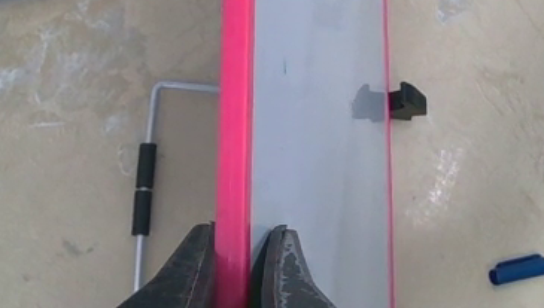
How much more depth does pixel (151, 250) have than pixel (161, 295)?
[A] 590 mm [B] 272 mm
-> [B] 272 mm
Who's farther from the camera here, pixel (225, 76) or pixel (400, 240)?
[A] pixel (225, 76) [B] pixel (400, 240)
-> [B] pixel (400, 240)
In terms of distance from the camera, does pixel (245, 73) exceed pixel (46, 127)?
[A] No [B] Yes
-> [A] No
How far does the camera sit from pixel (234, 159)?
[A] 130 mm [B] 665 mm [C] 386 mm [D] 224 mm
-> [A] 130 mm
